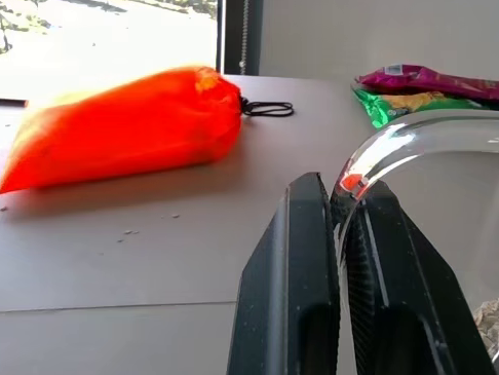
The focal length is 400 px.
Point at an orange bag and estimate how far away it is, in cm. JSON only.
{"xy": [119, 126], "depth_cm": 26.8}
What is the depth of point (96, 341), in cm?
16.0
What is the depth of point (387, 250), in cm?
6.8
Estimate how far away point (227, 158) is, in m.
0.314
